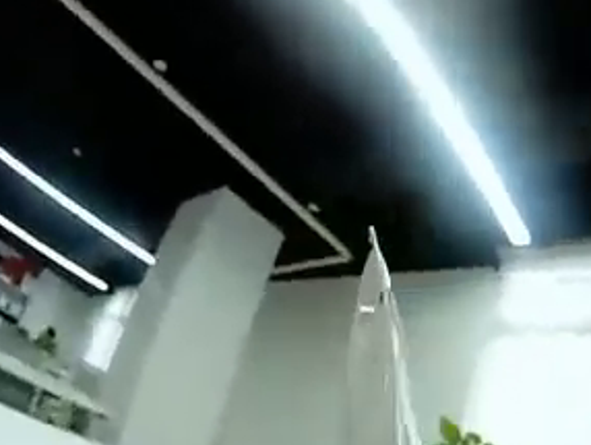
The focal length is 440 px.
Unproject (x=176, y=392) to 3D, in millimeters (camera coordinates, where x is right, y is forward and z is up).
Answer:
(-849, 2764, -1115)

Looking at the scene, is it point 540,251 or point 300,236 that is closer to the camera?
point 540,251

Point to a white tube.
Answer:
(375,404)

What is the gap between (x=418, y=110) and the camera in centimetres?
233.5

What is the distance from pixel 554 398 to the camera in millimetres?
2109

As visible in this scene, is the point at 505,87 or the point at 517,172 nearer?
the point at 505,87

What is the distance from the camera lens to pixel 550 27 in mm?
1630

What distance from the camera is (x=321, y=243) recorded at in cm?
370.1

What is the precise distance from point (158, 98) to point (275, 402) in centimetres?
259.1

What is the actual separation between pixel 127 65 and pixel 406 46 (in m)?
1.893

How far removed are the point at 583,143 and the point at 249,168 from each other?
217.9cm

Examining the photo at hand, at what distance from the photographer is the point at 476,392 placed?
247.5 centimetres

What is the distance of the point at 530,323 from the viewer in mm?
2505

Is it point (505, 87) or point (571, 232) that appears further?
point (571, 232)

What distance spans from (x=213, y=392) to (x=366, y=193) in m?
1.780

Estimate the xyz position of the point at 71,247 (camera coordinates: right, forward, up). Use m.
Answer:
(-3.035, 5.339, -0.226)

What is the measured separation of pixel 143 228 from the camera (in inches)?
176.46

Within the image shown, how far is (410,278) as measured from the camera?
3399 millimetres
